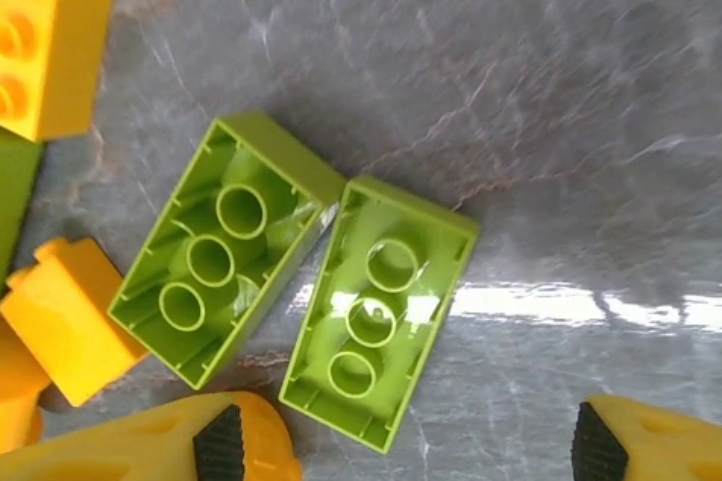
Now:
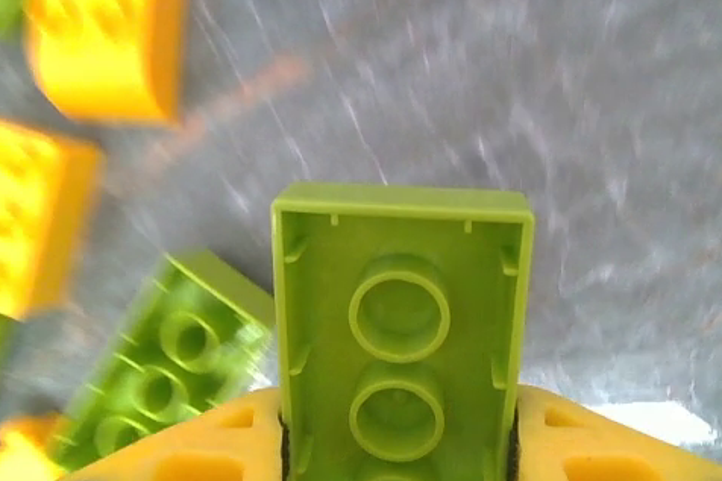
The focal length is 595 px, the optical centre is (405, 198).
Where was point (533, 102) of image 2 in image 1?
out of view
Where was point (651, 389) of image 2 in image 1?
[705, 280]
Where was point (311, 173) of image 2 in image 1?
[338, 2]
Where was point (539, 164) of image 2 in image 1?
[609, 4]
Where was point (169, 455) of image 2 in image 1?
on the gripper
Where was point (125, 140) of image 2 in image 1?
out of view
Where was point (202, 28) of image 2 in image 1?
out of view
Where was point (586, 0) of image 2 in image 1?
out of view
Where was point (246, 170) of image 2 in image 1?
out of view
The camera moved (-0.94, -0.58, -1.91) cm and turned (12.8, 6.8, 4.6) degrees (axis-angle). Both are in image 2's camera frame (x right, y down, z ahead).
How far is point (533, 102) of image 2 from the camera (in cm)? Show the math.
Match in image 1: out of view, so can't triangulate
Depth ≈ 15.3 cm
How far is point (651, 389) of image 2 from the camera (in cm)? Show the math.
Match in image 1: (705, 280)
Lens distortion: small
With the camera's turn undone = (705, 280) rotated by (-12.8, -6.8, -4.6) degrees = (645, 392)
Parallax in x = 645 − 651 = -6 px, too small to triangulate
Depth ≈ 15.1 cm
